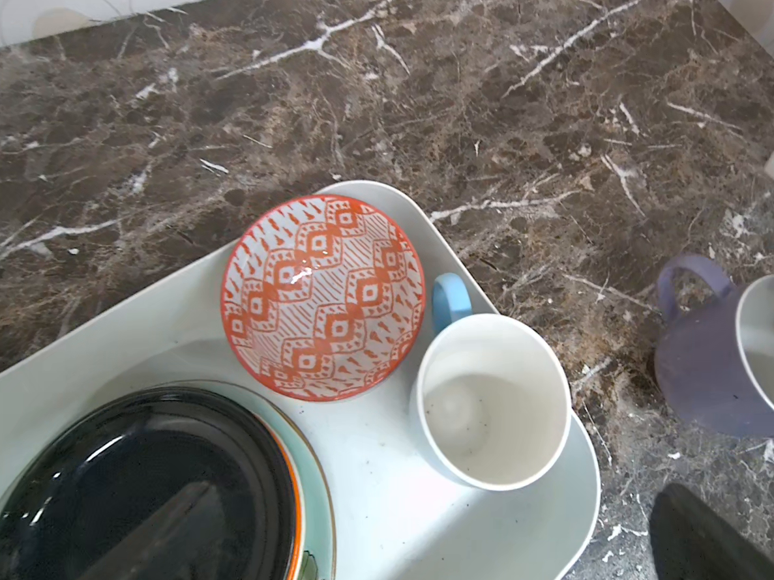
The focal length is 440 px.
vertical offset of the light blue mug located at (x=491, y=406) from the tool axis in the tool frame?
0.14 metres down

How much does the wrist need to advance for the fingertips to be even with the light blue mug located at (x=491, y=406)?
0.18 metres

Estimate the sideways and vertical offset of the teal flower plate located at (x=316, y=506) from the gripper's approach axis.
0.07 metres left, 0.16 metres down

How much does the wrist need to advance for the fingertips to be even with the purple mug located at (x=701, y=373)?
0.16 metres

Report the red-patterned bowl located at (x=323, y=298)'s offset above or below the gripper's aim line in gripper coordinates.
0.07 metres down

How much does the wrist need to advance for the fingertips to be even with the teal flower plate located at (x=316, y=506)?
0.12 metres

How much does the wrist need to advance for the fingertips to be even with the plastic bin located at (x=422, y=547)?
0.12 metres

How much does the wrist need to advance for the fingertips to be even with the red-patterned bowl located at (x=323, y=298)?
0.20 metres

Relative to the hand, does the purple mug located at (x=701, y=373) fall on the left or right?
Right

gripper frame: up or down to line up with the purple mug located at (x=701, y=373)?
Down

